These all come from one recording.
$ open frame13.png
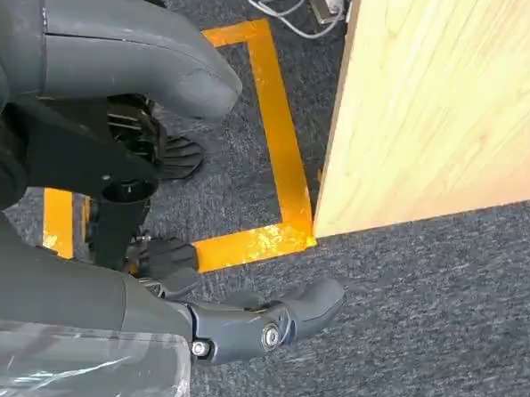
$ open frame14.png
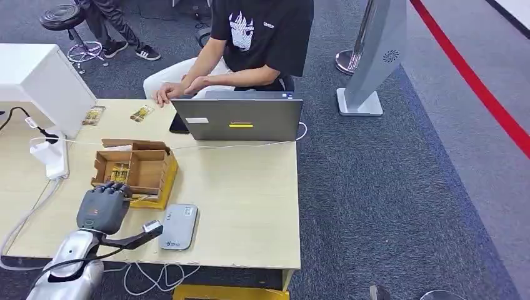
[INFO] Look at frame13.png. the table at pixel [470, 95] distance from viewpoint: 40 cm
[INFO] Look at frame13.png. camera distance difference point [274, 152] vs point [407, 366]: 16 cm
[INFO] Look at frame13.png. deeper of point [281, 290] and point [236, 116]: point [236, 116]
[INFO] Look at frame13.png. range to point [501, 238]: 78 cm
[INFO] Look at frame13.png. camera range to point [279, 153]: 85 cm
